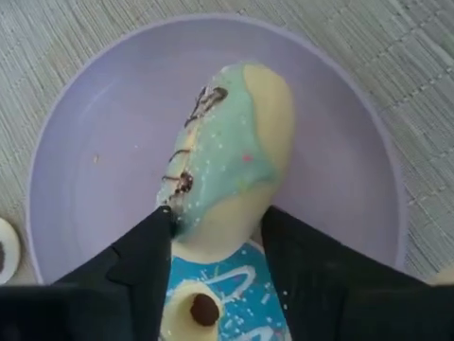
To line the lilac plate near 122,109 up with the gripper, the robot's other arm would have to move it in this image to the right.
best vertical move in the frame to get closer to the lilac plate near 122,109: up
